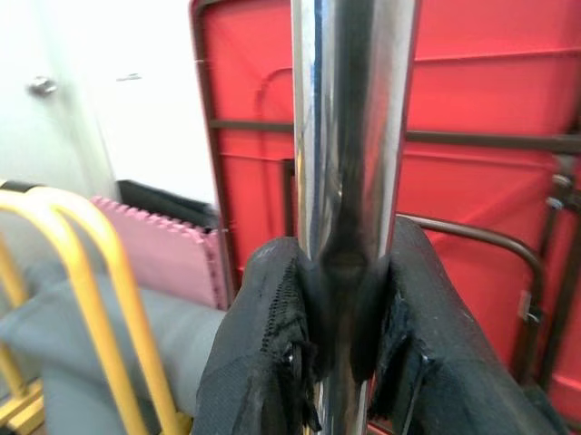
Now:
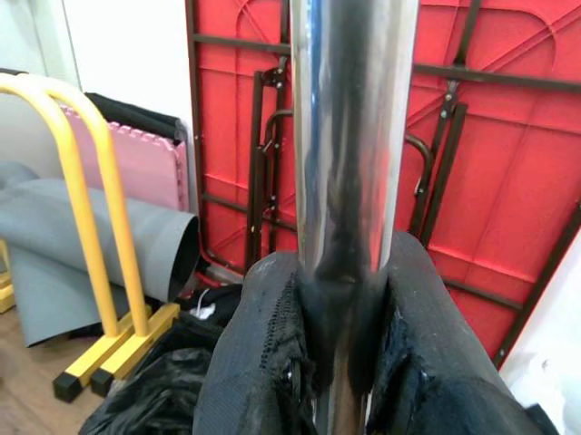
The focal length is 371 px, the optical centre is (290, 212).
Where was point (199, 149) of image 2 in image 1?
[229, 242]
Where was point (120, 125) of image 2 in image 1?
[149, 215]
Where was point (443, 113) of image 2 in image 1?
[554, 202]
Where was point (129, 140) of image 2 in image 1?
[158, 232]
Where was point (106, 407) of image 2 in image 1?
out of view
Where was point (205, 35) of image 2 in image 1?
[224, 120]
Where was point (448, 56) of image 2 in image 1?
[553, 122]
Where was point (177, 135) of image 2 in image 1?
[208, 223]
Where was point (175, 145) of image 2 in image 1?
[206, 234]
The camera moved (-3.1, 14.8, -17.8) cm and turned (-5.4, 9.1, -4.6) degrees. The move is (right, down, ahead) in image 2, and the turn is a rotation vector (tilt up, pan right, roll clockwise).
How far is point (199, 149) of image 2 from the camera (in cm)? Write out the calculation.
In image 1: (229, 242)
Lens distortion: small
With the camera's turn undone = (229, 242) rotated by (5.4, -9.1, 4.6) degrees = (166, 200)
Parallax in y = 200 - 149 = 51 px
Pixels from centre = 200 - 212 = -12 px
Depth = (focal length · move down - pixels from centre · move ahead) / parallax = (371 · 14.8 - (-12) · (-17.8)) / 51 = (5490.8 - 213.6) / 51 = 5277.2 / 51 = 103.5 cm
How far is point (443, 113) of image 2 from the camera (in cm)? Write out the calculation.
In image 1: (554, 202)
Lens distortion: small
With the camera's turn undone = (554, 202) rotated by (5.4, -9.1, 4.6) degrees = (476, 187)
Parallax in y = 187 - 113 = 74 px
Pixels from centre = 187 - 212 = -25 px
Depth = (focal length · move down - pixels from centre · move ahead) / parallax = (371 · 14.8 - (-25) · (-17.8)) / 74 = (5490.8 - 445) / 74 = 5045.8 / 74 = 68.2 cm
